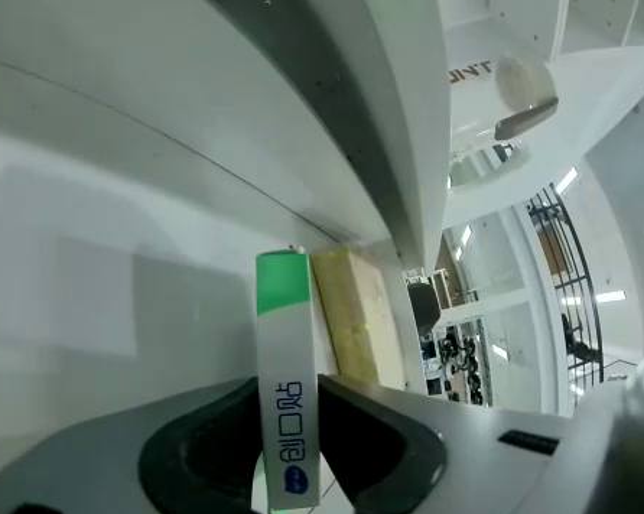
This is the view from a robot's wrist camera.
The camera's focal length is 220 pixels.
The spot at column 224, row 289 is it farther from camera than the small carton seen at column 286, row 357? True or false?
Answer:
True.
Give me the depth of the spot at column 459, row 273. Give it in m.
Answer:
It's 5.358m away.
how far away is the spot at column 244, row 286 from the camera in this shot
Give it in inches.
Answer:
That's 5.4in.
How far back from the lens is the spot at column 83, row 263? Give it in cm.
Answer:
Depth: 5.5cm.
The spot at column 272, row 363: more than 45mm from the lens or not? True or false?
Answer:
True.
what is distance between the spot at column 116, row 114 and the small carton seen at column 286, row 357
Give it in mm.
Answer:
Estimated: 156mm.
